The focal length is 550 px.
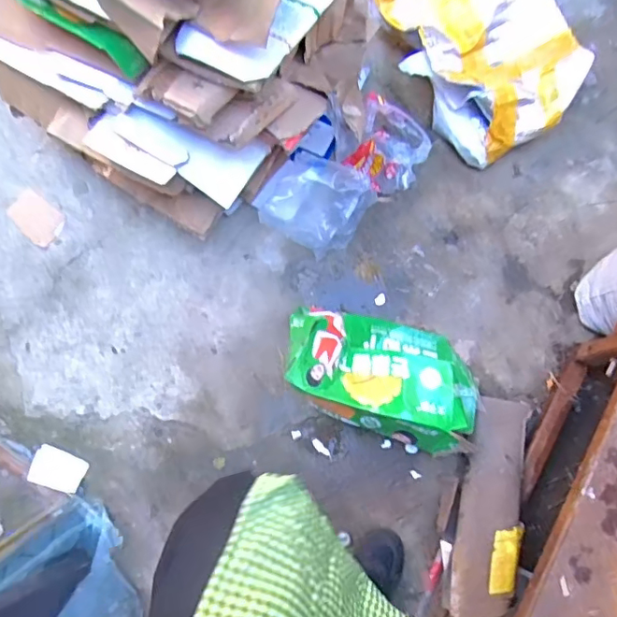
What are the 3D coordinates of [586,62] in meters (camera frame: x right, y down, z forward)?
(0.655, -0.580, 1.289)

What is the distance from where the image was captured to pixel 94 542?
3.680ft

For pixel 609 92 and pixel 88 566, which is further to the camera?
pixel 609 92

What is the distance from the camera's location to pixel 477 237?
4.286 feet

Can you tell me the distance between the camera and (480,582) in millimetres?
1051

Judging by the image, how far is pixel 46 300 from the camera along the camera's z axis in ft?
4.161

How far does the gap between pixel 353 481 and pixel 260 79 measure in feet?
2.719

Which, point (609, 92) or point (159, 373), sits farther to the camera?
point (609, 92)

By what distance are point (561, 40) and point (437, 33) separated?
1.000 ft

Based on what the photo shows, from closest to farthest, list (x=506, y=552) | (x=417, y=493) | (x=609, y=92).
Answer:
(x=506, y=552), (x=417, y=493), (x=609, y=92)

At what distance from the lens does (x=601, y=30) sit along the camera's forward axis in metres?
1.495

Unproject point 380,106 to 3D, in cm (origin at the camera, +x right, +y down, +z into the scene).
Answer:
(16.3, -46.0, 124.4)

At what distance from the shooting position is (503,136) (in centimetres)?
127.2

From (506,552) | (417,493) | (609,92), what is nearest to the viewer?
(506,552)

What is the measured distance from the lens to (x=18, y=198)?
1.314 m

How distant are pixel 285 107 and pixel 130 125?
30.3cm

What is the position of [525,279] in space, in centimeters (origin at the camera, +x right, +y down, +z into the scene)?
(51.1, -6.9, 128.6)

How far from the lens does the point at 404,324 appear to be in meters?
1.247

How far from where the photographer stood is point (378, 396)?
1052 millimetres

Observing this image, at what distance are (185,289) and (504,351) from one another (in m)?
0.749

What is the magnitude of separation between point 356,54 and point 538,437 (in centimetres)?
89.6

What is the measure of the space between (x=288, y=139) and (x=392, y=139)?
0.361m

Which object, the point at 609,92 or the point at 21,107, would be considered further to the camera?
the point at 609,92
